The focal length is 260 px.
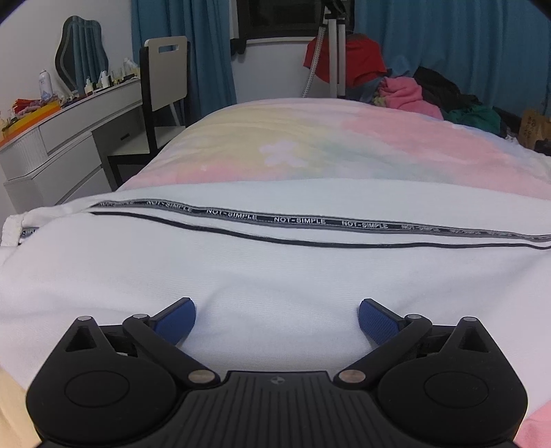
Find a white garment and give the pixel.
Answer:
(241, 276)

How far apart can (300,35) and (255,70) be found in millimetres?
393

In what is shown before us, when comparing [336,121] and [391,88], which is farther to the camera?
[391,88]

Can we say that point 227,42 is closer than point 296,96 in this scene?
Yes

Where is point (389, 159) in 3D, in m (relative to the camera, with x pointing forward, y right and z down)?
(0.359, 0.173, -0.125)

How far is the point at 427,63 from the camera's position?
44.86 inches

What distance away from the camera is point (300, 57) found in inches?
53.05

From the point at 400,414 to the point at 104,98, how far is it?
1339mm

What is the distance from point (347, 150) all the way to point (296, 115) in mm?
148

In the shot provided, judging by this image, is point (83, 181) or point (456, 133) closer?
point (456, 133)

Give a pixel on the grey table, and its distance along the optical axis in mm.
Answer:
(69, 138), 726 mm

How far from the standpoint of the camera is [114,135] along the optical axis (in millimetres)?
1374

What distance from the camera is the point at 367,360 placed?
68mm

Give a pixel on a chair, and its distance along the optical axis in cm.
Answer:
(165, 79), 96.7 cm

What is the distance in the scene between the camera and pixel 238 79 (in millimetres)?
1519

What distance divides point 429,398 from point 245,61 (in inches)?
73.43

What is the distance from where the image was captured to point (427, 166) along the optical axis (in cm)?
34.6

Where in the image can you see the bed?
(309,145)

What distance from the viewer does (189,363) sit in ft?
0.22

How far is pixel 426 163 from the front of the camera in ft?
1.16

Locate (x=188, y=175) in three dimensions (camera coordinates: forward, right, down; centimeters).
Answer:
(31.3, -11.4, -8.3)
